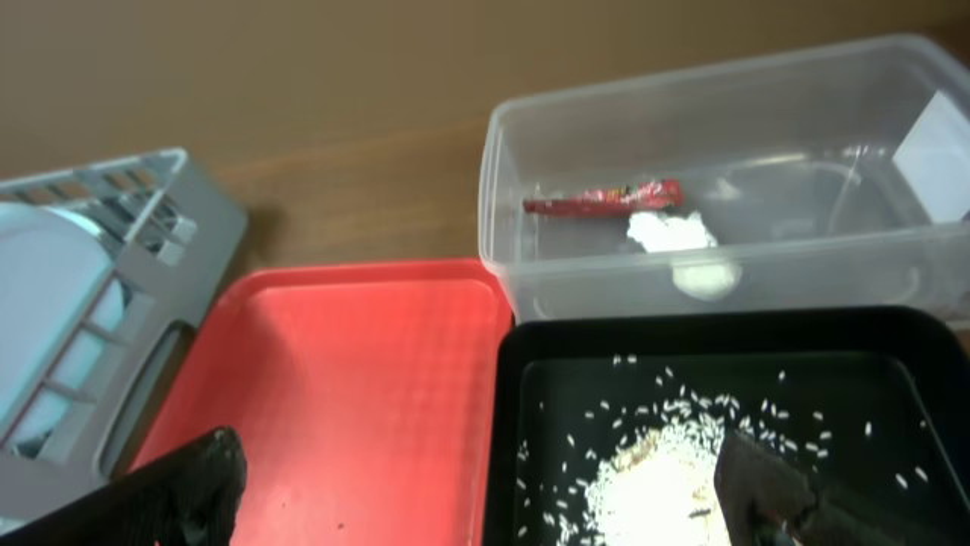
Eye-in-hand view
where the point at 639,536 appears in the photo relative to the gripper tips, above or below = below
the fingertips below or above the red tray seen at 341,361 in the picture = below
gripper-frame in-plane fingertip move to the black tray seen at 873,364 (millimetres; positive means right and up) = (253, -114)
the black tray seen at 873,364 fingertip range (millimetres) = 337
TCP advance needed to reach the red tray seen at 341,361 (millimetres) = 276
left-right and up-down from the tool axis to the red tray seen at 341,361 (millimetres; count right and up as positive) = (-120, -172)
